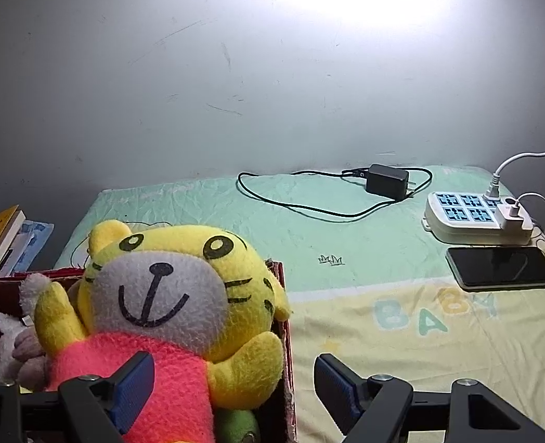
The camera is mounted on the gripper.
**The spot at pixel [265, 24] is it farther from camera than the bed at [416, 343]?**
yes

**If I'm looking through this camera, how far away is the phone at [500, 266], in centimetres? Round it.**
46

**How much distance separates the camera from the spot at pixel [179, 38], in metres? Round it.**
0.56

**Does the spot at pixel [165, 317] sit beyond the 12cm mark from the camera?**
yes

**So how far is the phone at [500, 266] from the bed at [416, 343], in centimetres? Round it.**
19

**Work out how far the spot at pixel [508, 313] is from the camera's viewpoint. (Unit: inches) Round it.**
16

